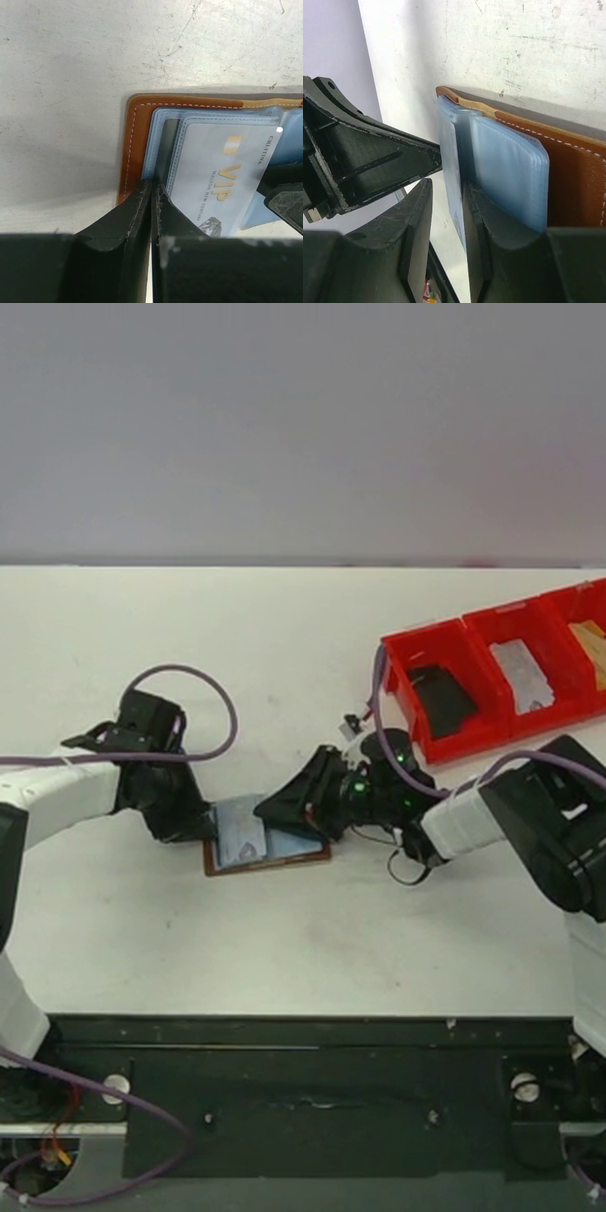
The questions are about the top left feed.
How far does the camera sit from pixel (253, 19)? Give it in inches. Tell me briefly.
Pixel (253, 19) lies at roughly 4.8 in from the camera.

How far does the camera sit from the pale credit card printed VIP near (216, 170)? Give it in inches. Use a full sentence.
The distance from the camera to the pale credit card printed VIP near (216, 170) is 6.0 in.

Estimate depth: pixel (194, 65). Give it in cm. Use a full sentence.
Relative to the camera, pixel (194, 65) sits at a depth of 12.5 cm.

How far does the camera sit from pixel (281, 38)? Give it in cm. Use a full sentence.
From the viewpoint of this photo, pixel (281, 38) is 13.5 cm away.

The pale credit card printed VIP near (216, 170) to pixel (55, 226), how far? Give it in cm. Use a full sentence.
The segment joining the pale credit card printed VIP near (216, 170) and pixel (55, 226) has a length of 9.3 cm.

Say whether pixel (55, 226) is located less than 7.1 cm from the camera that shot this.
Nope

